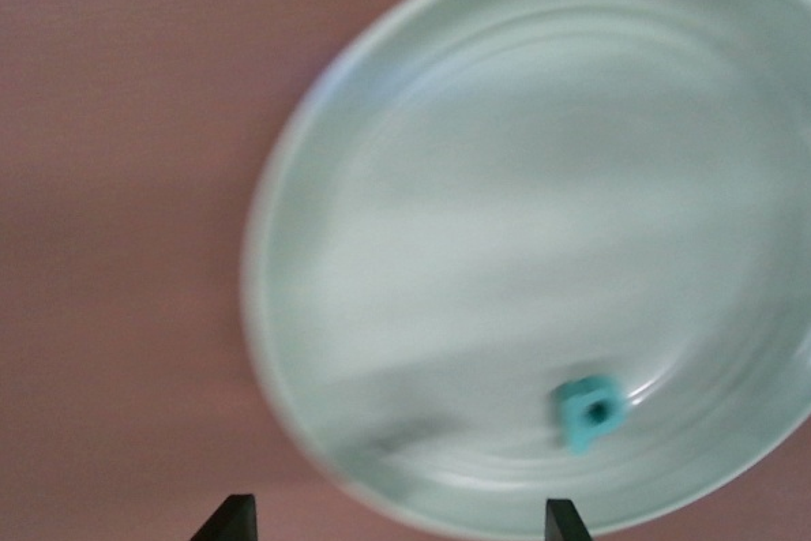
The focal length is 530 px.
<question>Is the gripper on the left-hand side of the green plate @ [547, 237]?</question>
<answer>yep</answer>
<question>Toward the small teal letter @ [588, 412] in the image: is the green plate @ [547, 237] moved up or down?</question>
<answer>down</answer>
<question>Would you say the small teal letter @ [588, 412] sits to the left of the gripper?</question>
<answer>nope</answer>
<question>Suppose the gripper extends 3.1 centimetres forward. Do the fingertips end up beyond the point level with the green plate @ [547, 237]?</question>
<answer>yep</answer>
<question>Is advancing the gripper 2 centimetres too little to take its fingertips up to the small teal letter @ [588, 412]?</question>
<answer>yep</answer>
